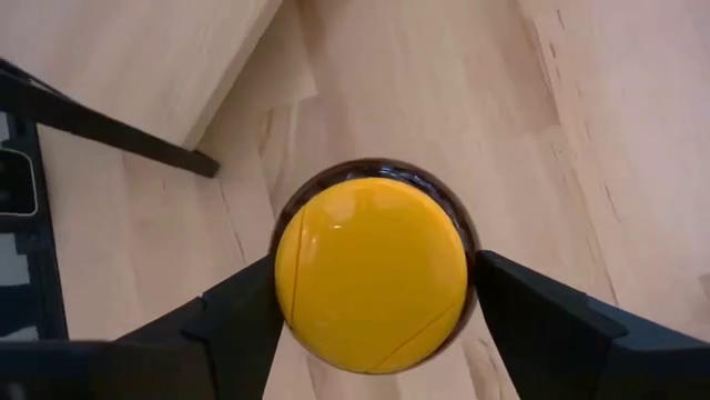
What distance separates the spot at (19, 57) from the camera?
19.6 centimetres.
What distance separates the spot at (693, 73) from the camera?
20.6 centimetres.
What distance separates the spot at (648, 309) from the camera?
19.8 centimetres.
